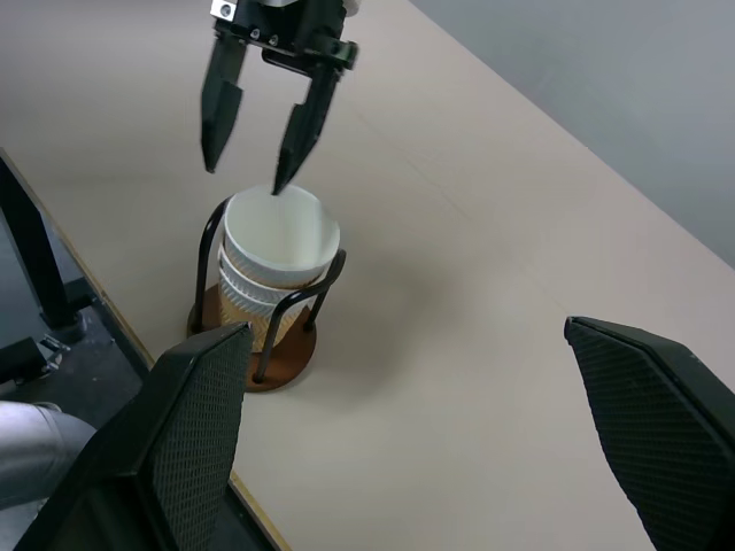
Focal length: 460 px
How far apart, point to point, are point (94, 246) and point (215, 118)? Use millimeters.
207 millimeters

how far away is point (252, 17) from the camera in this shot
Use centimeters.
23.6 centimeters

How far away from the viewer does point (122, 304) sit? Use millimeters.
355 millimeters

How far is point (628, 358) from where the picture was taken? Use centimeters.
8.0 centimeters

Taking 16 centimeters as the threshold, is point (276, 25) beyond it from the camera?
yes

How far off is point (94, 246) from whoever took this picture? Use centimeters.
37.7 centimeters

